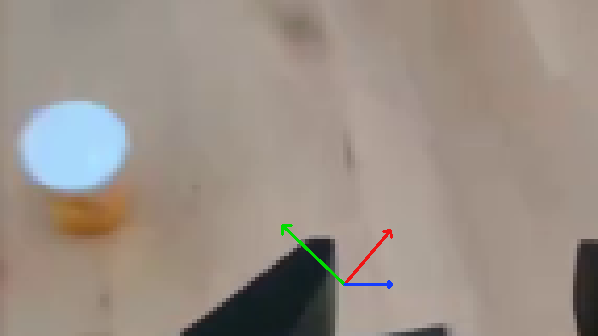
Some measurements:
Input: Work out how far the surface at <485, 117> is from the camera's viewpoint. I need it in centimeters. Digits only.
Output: 46.3
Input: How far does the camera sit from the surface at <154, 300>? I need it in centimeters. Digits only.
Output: 39.0
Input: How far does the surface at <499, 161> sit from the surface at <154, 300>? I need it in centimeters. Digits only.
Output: 21.5
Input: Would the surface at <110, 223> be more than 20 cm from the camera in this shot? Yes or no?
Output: Yes
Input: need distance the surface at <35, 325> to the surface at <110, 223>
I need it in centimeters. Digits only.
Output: 5.9
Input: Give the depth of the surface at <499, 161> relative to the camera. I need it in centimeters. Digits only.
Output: 45.0
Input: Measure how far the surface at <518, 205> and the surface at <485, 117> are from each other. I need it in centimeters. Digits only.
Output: 6.1
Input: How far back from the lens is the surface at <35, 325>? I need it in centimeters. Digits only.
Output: 37.9
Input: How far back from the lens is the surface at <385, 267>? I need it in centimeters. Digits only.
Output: 41.1
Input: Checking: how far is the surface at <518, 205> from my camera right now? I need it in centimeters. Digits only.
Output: 43.8
